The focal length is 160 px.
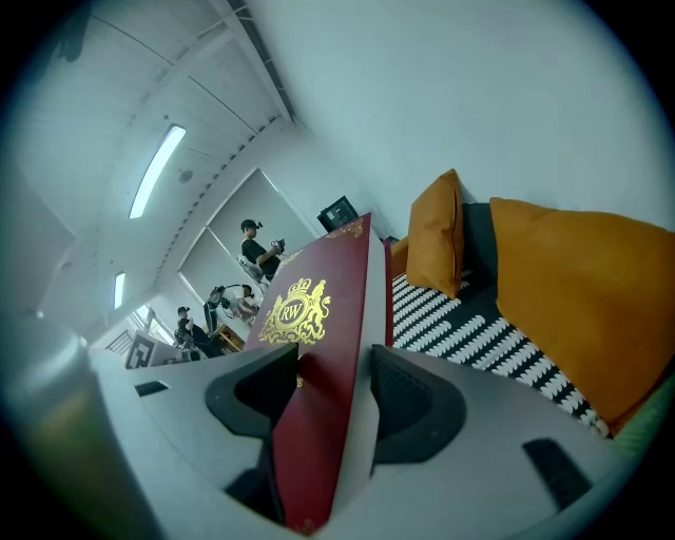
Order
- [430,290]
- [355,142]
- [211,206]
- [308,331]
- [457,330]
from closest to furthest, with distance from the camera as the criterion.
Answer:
[308,331] → [457,330] → [430,290] → [355,142] → [211,206]

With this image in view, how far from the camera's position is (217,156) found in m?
1.783

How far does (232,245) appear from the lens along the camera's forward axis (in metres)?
2.802

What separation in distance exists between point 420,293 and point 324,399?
0.767 m

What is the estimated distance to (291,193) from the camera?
7.855 feet

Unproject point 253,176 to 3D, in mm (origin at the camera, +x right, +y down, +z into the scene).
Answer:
(-1469, -1598, 2346)

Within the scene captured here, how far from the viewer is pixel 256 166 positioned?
2.214 metres

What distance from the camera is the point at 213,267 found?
2953mm

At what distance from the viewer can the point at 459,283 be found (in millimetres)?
531

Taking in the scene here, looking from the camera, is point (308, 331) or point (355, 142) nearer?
point (308, 331)

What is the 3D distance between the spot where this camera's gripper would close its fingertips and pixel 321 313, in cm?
2.3

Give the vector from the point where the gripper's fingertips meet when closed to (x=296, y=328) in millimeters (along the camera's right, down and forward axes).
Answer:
(-23, -9, 4)

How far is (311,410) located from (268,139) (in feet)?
10.365

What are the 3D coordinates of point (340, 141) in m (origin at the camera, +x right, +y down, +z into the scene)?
(0.015, -1.303, 1.382)

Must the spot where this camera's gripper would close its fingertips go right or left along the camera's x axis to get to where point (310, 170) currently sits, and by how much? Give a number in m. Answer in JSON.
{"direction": "left", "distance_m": 0.432}

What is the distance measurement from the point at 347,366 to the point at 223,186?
3.379 m

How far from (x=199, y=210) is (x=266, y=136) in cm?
185.2

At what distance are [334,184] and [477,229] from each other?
2242mm

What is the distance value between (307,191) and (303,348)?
2.659 meters

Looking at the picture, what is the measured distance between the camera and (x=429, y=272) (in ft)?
1.940

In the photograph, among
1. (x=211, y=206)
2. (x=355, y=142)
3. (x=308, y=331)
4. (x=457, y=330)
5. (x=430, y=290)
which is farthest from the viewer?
(x=211, y=206)

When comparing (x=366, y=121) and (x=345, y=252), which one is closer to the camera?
(x=345, y=252)

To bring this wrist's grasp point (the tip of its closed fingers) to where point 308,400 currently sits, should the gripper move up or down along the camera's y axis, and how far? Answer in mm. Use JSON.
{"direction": "down", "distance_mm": 29}

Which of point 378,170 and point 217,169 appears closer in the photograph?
point 378,170

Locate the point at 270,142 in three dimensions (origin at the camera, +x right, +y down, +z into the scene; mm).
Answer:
(-1105, -2049, 2079)

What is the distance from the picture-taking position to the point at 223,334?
2514 mm

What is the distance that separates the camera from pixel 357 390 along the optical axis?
76mm
